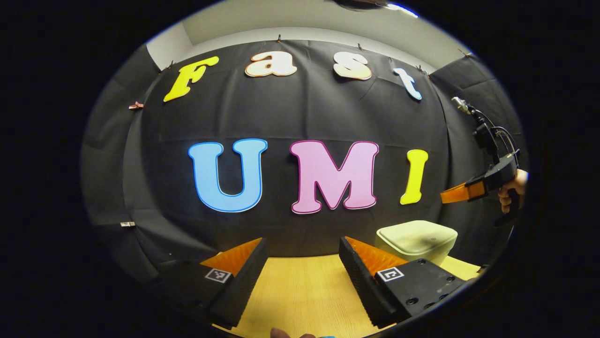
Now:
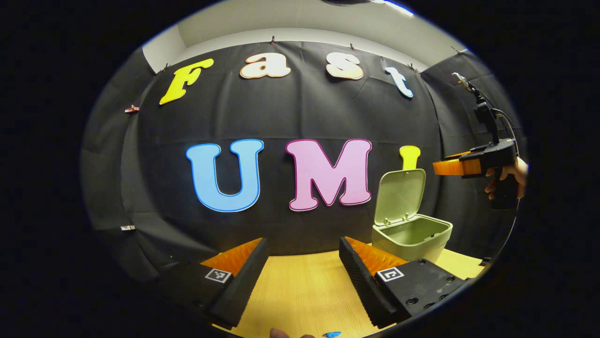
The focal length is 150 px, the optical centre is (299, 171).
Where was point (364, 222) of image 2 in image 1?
[368, 227]
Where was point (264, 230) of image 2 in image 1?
[265, 232]
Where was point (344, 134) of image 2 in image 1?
[351, 136]
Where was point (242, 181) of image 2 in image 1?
[244, 181]
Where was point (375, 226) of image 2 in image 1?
[378, 232]
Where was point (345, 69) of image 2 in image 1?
[353, 69]
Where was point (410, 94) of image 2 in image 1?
[419, 96]
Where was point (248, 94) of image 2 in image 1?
[253, 92]
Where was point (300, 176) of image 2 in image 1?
[304, 178]
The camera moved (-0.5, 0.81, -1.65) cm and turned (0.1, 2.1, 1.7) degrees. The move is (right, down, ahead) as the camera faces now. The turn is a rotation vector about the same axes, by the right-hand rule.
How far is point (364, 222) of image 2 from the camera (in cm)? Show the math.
Match in image 1: (368, 227)
Lens distortion: too large to triangulate
Estimated depth: about 60.6 cm
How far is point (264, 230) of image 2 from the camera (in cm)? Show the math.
Match in image 1: (265, 232)
Lens distortion: too large to triangulate
Estimated depth: about 58.9 cm
